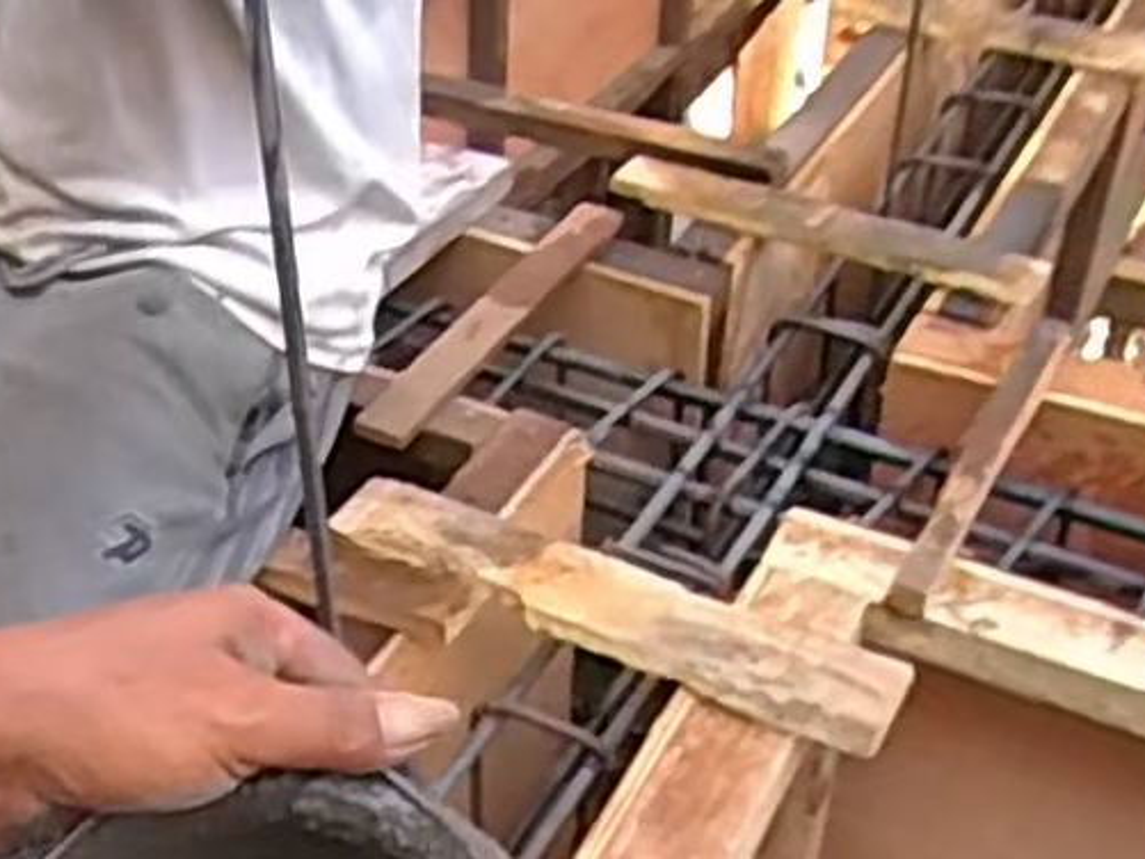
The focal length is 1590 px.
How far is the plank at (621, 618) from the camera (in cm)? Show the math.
Edge pixels: (336, 512), (895, 713)
Actual size ≈ 34.8 cm
Apparent size = sqrt((895 - 336)^2 + (713 - 512)^2) = 594 px
Depth = focal length * actual size / apparent size = 1590 * 34.8 / 594 = 93.2 cm
